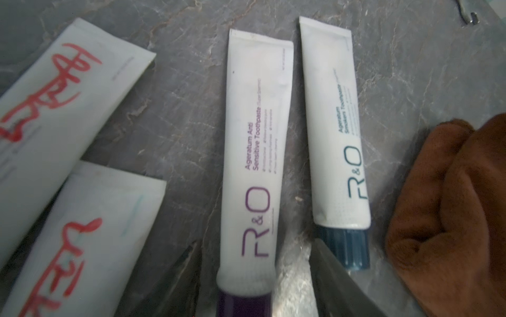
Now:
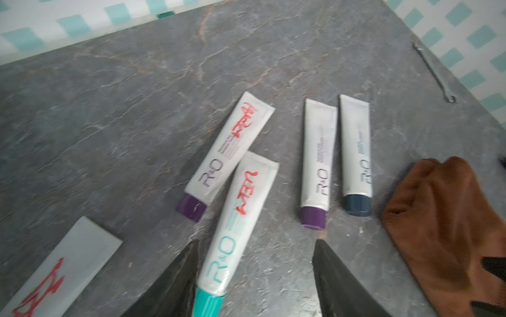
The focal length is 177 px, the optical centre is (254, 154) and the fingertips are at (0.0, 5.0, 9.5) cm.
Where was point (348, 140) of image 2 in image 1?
[317, 106]
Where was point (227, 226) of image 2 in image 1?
out of view
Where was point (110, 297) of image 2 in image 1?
out of view
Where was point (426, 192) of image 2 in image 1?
[465, 190]
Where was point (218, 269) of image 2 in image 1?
out of view
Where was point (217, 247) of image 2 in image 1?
out of view
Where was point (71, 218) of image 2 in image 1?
out of view
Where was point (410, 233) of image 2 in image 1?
[449, 291]
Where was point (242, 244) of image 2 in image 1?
out of view
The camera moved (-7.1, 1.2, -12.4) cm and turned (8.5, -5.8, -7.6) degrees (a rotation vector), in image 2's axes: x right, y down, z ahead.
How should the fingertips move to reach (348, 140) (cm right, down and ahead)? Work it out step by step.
Match in image 1: (317, 106)
Lens distortion: small
Corrected for the turn = (317, 106) rotated by (-8.5, 5.8, 7.6) degrees = (340, 142)
Disparity in x = 340 - 348 = -8 px, too small to triangulate
Depth ~ 23.9 cm
Right of the camera ~ 12.7 cm
Down from the camera ~ -1.7 cm
From the fingertips = (right, down, depth) - fingertips = (12.7, -1.7, 23.9) - (0.0, 5.0, 9.5) = (12.7, -6.7, 14.4) cm
Between the fingers? no
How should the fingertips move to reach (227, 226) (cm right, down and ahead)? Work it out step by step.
Match in image 1: out of view, so can't triangulate
Depth ~ 17.6 cm
Right of the camera ~ -2.6 cm
Down from the camera ~ 6.7 cm
From the fingertips = (right, down, depth) - fingertips = (-2.6, 6.7, 17.6) - (0.0, 5.0, 9.5) = (-2.6, 1.7, 8.1) cm
Between the fingers? no
